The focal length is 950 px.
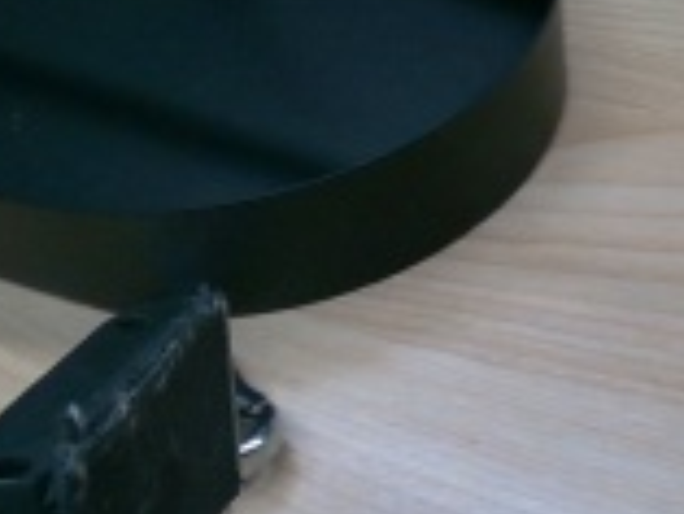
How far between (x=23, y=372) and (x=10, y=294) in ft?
0.083

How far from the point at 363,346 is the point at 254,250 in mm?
28

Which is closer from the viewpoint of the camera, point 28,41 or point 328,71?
point 328,71

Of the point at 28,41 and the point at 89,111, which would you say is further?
the point at 28,41

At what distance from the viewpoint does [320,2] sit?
0.936ft

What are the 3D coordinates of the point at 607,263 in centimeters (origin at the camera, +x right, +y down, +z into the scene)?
(5.5, 0.1, 18.9)

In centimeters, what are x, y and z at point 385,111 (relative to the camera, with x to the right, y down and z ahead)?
(1.2, -3.6, 24.0)

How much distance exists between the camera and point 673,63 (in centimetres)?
23.5

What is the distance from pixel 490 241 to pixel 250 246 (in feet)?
0.167

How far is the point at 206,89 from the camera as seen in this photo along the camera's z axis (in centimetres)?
26.4

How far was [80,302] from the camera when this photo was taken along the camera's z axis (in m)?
0.214

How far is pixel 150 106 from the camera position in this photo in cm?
26.4

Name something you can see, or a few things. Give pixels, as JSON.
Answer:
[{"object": "ring", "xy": [259, 433]}]

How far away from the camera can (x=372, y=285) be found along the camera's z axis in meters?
0.200

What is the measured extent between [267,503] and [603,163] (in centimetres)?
10.7

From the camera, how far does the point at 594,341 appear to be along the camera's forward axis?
175 millimetres

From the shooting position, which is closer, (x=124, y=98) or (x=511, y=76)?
(x=511, y=76)

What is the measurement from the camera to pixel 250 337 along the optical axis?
0.196 m
